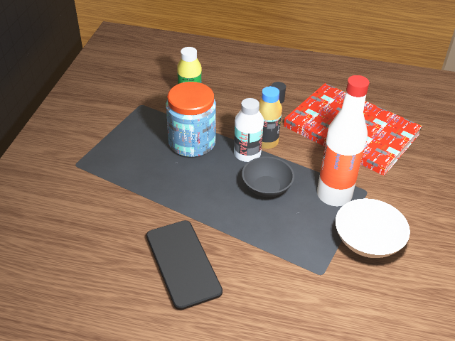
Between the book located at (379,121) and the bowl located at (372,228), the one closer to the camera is the bowl.
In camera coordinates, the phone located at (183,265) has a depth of 88 centimeters.
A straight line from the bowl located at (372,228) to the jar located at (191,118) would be 35 centimeters long.
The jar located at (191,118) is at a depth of 99 centimeters.
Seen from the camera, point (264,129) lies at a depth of 105 centimeters.
